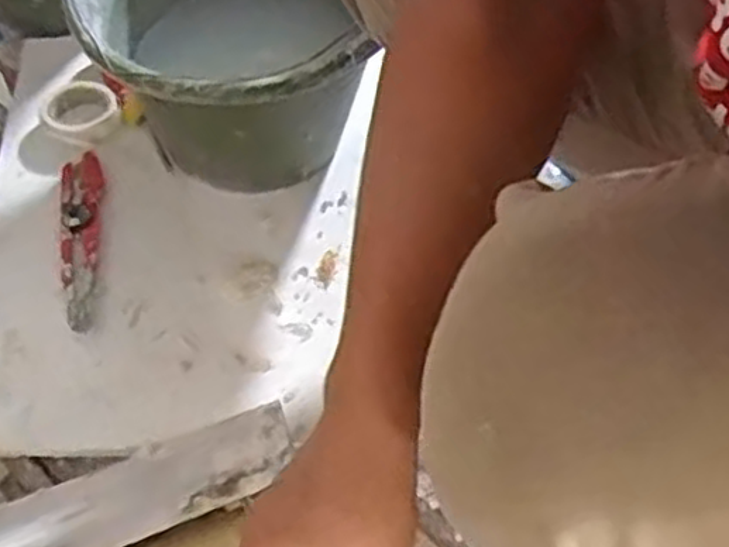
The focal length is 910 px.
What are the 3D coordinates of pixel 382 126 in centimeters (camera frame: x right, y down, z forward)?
(0.8, -6.9, 42.7)

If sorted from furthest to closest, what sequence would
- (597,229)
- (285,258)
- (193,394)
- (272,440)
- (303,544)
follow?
(285,258) → (193,394) → (272,440) → (303,544) → (597,229)

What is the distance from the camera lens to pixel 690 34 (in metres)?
0.459

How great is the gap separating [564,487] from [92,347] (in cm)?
47.7

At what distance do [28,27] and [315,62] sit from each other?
410 millimetres

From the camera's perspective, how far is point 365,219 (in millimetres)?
437

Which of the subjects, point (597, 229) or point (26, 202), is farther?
point (26, 202)

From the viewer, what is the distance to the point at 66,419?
634 mm

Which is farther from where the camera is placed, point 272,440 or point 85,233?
point 85,233

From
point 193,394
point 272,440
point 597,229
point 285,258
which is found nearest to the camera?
point 597,229

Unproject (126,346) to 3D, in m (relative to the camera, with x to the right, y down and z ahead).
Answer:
(-0.177, 0.054, 0.672)

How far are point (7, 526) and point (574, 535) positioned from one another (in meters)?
0.443

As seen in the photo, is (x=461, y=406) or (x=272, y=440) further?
(x=272, y=440)

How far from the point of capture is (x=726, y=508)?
0.850 ft

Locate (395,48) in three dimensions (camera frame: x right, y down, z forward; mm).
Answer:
(14, -105, 427)

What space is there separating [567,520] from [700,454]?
0.042 metres

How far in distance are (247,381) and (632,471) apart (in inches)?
17.05

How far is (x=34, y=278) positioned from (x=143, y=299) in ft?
0.284

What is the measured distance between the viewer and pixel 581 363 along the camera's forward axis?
0.262 metres

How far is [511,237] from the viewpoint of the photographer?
28.9 centimetres

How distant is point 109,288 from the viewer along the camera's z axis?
69.4cm

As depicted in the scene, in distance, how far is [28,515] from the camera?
595 mm

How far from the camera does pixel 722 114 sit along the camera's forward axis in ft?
1.098
